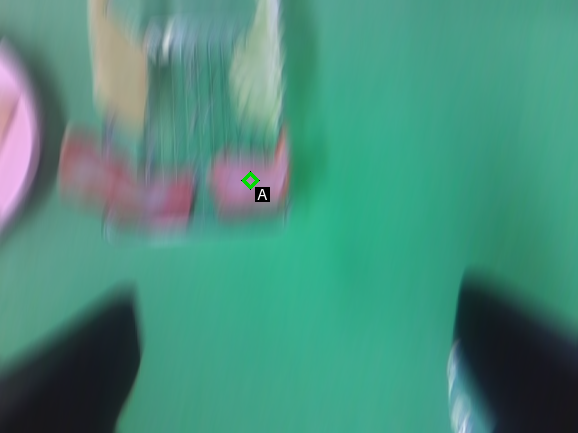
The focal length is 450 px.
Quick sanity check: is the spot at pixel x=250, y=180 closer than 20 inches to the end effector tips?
Yes.
